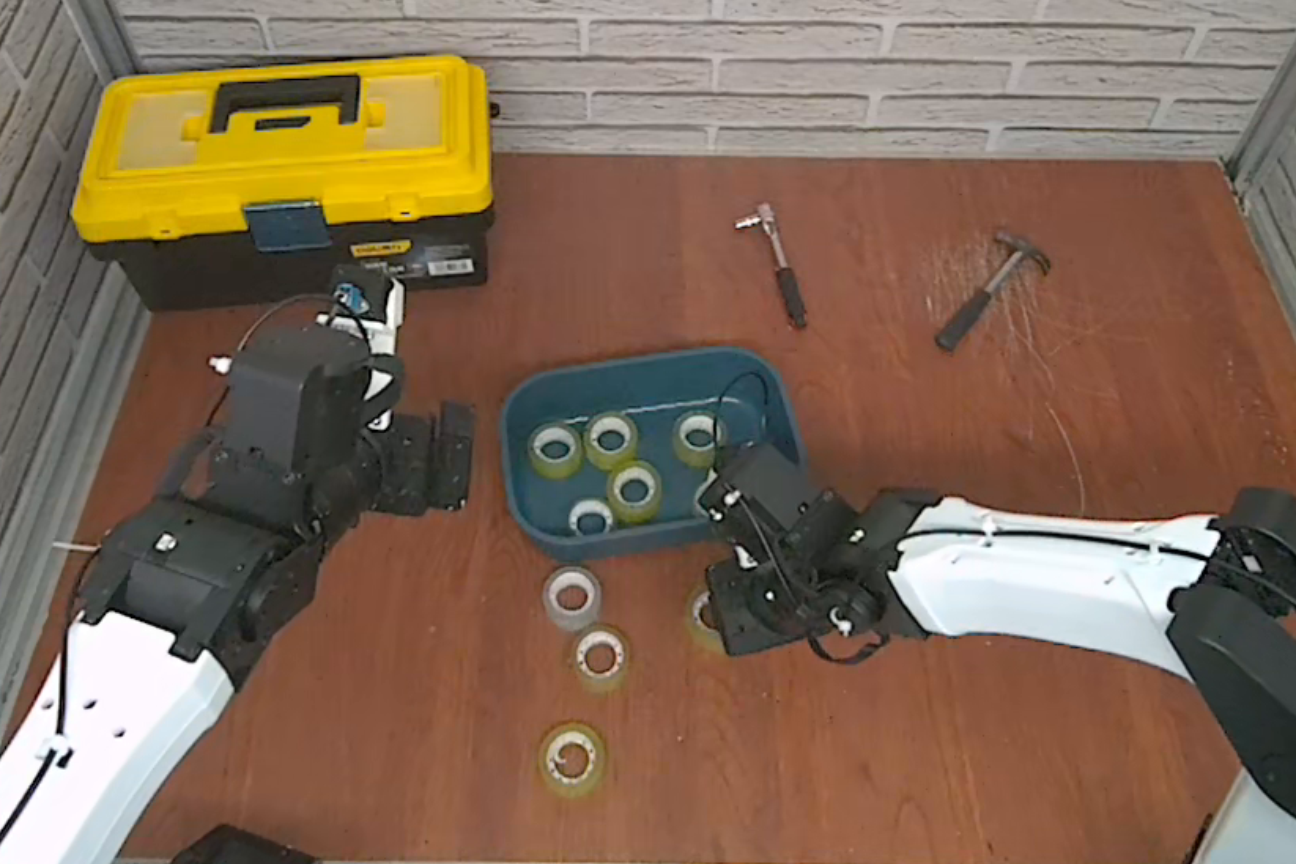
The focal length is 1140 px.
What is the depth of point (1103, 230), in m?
1.181
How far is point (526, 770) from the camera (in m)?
0.840
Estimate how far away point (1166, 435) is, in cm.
102.3
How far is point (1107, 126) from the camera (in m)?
1.242
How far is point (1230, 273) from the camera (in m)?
1.145
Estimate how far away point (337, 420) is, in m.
0.569
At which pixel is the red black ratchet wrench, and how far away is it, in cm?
(796, 309), 110.0 cm
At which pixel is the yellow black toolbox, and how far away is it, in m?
(202, 184), 0.990 m
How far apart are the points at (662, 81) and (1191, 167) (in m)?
0.581
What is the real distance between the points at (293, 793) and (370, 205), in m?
0.468
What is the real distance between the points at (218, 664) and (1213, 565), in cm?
44.2
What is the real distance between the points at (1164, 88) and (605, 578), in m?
0.781
